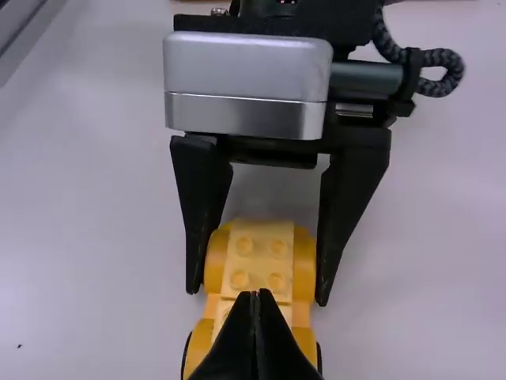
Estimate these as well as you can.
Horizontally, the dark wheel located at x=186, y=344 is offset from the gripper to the left.
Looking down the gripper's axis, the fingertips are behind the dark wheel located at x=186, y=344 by 0.027 metres.
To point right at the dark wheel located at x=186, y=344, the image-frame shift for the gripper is down.
